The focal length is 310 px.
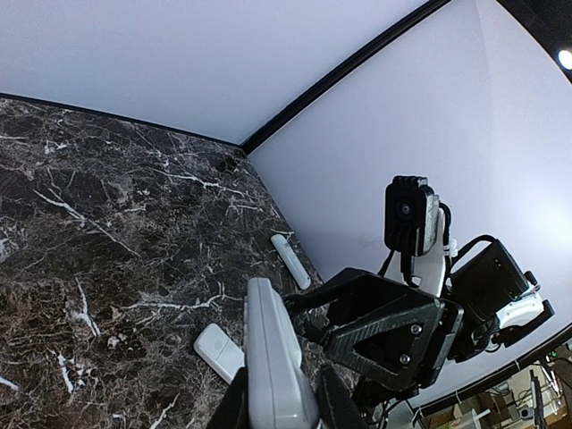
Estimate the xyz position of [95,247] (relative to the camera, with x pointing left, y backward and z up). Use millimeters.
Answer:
(227, -333, -39)

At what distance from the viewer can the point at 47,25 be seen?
28.3cm

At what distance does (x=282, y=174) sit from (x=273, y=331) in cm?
86.1

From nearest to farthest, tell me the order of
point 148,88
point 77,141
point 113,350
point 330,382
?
1. point 330,382
2. point 113,350
3. point 77,141
4. point 148,88

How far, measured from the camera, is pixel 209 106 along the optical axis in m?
0.695

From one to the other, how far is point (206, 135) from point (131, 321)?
0.582 meters

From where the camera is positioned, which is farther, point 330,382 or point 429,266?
point 429,266

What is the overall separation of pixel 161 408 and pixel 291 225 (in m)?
0.703

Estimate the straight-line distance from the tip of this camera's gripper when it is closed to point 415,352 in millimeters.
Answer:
119

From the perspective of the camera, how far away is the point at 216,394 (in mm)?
347

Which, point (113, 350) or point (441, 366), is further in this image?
point (113, 350)

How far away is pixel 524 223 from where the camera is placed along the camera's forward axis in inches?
24.95

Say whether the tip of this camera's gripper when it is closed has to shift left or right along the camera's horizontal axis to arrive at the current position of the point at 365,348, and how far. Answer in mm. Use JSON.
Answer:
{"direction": "right", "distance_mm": 52}

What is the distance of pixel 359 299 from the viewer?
21.9 cm

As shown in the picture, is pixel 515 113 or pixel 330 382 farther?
pixel 515 113

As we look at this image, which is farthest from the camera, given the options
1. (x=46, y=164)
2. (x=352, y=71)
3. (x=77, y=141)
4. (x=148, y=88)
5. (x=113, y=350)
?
(x=352, y=71)

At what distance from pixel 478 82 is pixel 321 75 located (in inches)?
18.14

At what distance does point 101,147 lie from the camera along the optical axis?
0.432 meters

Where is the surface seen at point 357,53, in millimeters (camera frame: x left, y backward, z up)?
(-235, -798, 479)

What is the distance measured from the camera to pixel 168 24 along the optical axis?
16.58 inches

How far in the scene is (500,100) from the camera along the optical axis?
0.647m

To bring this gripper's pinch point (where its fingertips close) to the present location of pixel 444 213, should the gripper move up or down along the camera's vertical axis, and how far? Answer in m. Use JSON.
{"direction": "up", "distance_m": 0.056}

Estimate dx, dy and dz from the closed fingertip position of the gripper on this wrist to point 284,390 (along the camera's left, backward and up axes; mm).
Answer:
(1, 22, 9)

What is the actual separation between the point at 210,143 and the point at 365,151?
424 millimetres

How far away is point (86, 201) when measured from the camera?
0.357m

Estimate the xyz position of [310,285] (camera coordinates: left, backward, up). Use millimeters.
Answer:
(-80, -747, -173)

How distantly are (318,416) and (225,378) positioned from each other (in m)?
0.344
